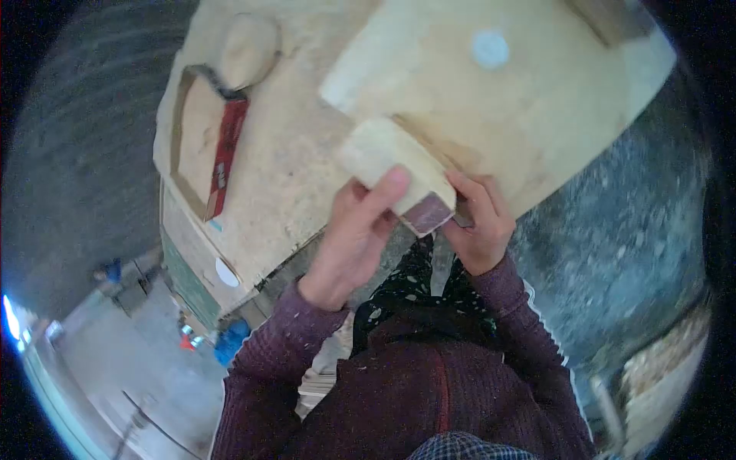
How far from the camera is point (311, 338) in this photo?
0.718ft

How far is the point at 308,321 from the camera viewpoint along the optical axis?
0.678 ft

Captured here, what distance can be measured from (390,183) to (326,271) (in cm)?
9.2

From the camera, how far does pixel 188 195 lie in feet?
1.800

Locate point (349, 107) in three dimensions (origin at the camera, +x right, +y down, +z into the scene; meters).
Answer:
(-0.014, -0.155, 0.264)

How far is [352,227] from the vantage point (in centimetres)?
18.8

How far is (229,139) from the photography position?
383 mm

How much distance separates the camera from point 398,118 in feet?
0.809

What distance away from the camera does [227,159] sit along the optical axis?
42.4 cm

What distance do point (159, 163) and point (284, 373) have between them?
2.718 ft

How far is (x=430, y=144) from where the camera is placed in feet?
0.827

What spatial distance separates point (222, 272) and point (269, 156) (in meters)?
0.525

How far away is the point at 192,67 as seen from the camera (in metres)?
0.324

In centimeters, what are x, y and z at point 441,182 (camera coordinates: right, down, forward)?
(8.0, -4.9, 22.0)

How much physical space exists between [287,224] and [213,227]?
347 mm

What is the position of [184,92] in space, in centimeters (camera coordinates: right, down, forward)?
(-43.0, -34.0, 37.5)
